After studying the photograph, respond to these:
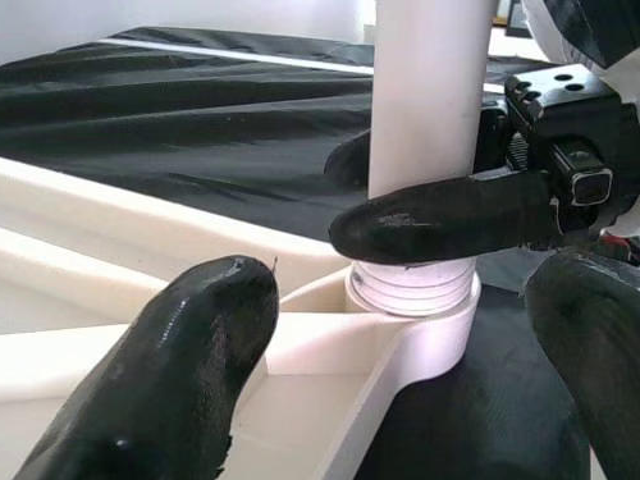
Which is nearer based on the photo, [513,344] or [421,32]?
[421,32]

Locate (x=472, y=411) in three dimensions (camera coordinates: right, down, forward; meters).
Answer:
(0.059, 0.067, 0.198)

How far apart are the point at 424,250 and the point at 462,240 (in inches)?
0.49

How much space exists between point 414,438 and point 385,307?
0.05m

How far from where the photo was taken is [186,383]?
0.214 feet

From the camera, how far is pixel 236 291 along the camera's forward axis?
85mm

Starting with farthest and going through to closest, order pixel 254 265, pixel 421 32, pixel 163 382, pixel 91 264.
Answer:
1. pixel 91 264
2. pixel 421 32
3. pixel 254 265
4. pixel 163 382

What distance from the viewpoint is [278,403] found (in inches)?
7.44

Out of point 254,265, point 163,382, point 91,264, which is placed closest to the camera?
point 163,382

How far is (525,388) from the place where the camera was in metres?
0.21

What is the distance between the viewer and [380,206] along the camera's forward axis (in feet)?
0.55

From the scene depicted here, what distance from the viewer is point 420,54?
0.16m

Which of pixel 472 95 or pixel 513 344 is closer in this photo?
pixel 472 95

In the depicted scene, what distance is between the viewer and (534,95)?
16.9 cm

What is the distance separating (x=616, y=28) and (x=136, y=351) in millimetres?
141

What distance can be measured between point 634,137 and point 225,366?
5.77 inches

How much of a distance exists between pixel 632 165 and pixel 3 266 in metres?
0.26

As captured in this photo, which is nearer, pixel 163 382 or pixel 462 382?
pixel 163 382

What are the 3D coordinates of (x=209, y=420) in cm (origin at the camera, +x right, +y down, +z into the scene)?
(-1.5, 2.4, 7.0)

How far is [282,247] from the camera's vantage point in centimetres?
23.6

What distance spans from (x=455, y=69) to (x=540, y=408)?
0.13 m

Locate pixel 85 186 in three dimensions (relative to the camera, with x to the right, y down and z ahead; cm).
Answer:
(-12.0, -2.7, 27.8)

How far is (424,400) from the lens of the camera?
0.668 ft
